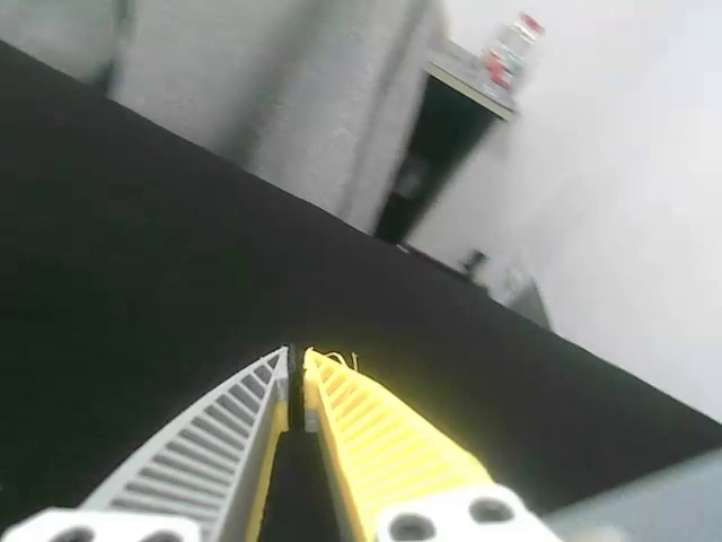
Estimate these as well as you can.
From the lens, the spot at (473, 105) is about 121.0 centimeters away.
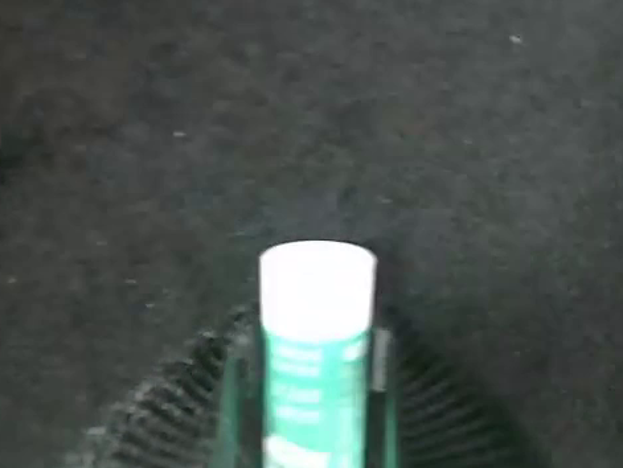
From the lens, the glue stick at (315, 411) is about 11.2 centimeters away.
